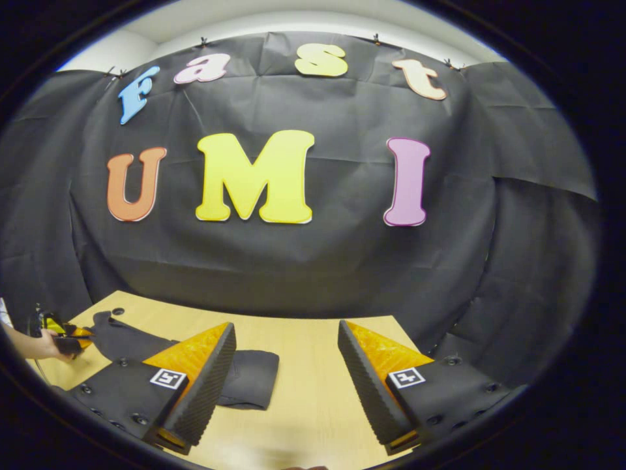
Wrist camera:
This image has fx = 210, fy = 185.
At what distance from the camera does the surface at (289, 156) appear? About 634mm from the camera.
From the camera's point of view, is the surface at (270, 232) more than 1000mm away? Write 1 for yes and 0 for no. 0
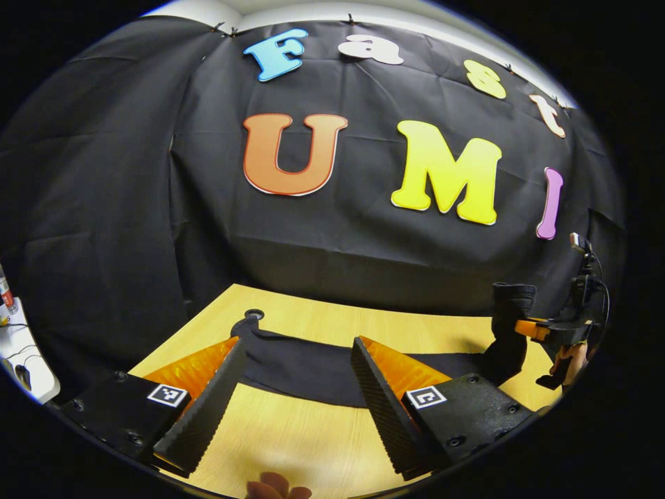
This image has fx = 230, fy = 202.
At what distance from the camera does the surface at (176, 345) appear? About 353mm from the camera.
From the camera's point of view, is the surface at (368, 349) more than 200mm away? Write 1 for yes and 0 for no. 0
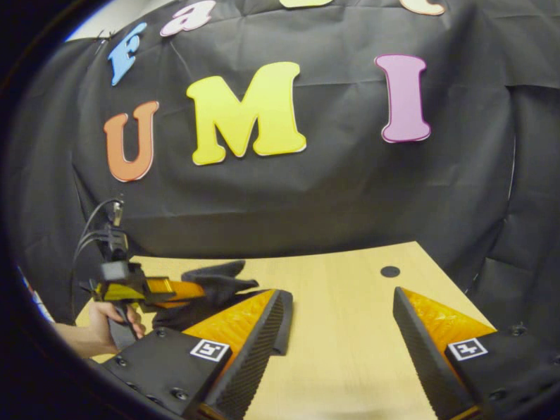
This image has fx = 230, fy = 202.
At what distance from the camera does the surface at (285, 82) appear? About 608mm from the camera.
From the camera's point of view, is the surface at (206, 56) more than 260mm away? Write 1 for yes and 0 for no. 1
